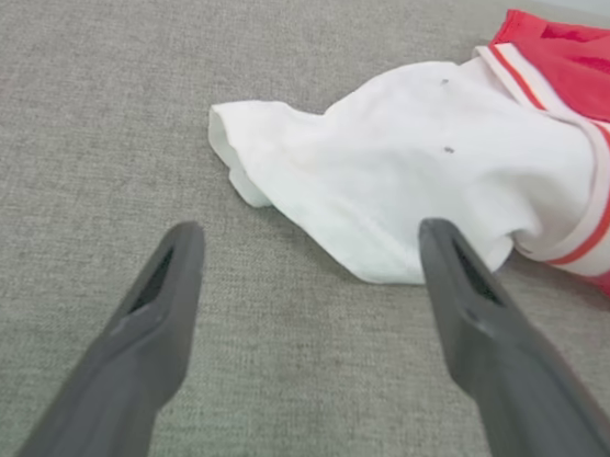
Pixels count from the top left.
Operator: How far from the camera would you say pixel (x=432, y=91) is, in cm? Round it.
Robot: 18
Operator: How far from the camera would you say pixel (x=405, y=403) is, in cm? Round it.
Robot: 16
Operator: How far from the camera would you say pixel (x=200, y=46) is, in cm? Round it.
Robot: 24
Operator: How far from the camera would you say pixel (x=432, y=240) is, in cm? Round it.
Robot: 10
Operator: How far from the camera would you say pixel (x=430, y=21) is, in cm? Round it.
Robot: 29
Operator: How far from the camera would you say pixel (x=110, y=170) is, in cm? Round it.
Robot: 19
